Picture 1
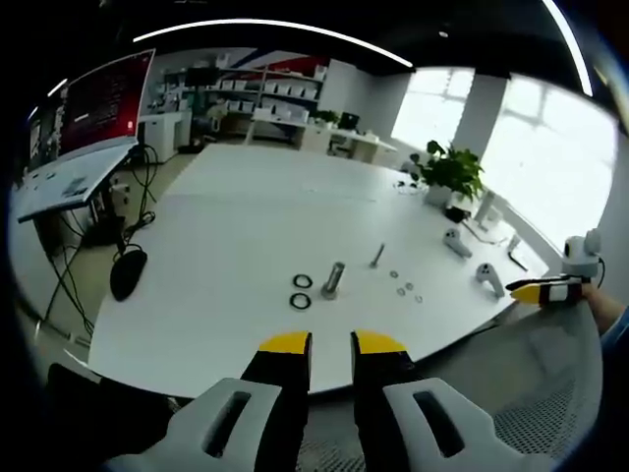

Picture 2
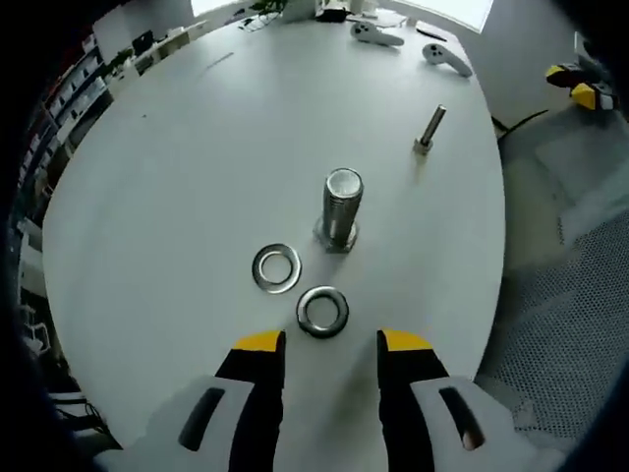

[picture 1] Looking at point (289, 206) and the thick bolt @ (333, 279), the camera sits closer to the thick bolt @ (333, 279).
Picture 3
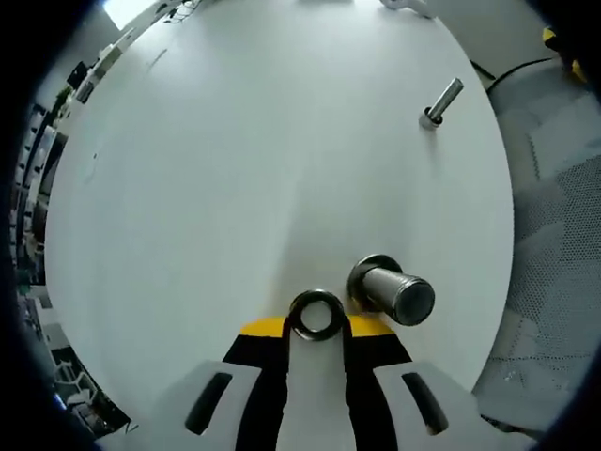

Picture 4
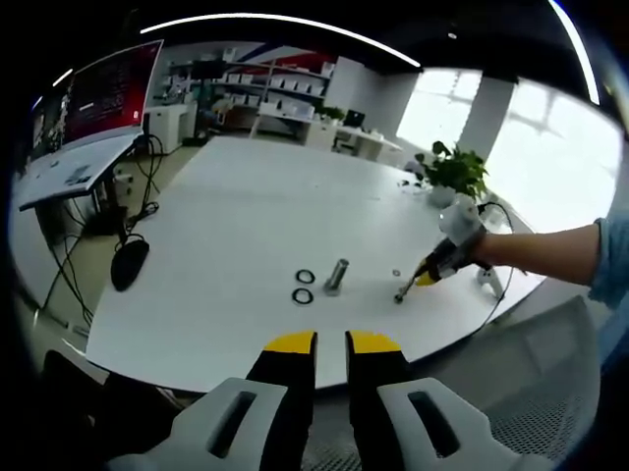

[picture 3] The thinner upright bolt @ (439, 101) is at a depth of 11 cm.
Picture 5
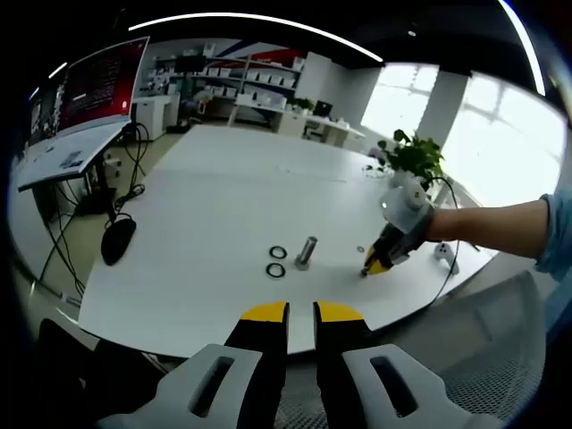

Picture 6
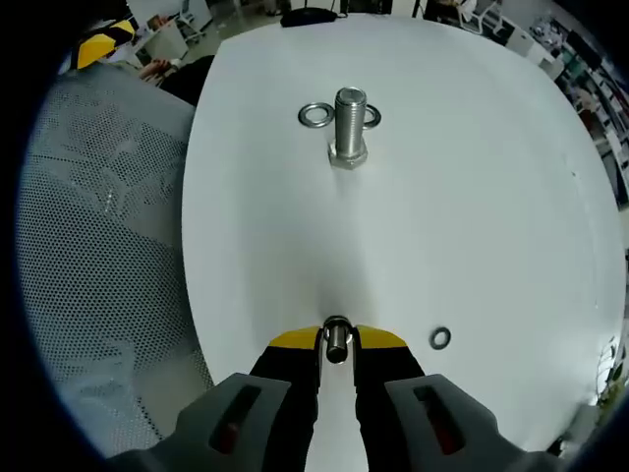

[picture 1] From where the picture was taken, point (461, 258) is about 61 cm away.
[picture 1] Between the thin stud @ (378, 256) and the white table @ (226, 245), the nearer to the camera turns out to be the white table.
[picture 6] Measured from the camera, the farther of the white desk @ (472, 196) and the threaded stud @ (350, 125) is the white desk.
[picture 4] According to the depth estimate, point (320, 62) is 423 cm from the camera.
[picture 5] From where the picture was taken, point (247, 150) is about 78 cm away.
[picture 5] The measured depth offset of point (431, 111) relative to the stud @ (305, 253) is 190 cm.
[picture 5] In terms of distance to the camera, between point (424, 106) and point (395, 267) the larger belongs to point (424, 106).
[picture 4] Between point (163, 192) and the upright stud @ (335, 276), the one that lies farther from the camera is point (163, 192).
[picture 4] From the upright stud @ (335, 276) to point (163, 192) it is 52 cm.
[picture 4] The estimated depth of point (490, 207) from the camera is 99 cm.
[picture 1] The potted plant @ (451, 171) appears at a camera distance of 89 cm.
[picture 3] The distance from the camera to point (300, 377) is 12 cm.
